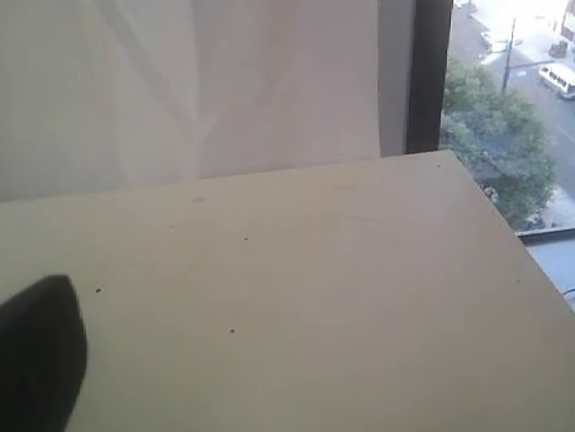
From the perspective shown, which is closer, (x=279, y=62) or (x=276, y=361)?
(x=276, y=361)

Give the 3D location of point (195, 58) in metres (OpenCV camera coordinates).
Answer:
(-0.072, -0.124, 0.487)

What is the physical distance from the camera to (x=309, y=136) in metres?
0.529

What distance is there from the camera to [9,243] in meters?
0.434

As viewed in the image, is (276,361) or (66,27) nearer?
(276,361)

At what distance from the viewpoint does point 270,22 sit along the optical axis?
476mm

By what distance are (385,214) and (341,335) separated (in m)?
0.121

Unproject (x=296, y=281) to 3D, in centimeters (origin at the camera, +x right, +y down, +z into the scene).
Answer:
(0.6, 4.0, 39.0)

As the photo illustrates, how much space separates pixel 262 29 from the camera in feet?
1.572

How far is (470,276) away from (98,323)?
0.221 metres

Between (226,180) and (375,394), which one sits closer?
(375,394)

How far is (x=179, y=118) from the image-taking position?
0.510 metres

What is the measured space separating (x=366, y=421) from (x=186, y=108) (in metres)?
0.298

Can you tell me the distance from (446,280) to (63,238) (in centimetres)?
25.5

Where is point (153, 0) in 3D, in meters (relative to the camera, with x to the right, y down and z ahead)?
(-0.099, -0.160, 0.458)

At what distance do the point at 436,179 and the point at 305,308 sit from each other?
0.174 m

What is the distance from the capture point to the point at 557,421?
30.0cm

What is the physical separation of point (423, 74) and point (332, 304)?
252 millimetres

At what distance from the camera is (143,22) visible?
46.7 centimetres

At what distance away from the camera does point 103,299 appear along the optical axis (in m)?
0.384

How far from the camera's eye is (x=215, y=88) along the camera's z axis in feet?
1.644
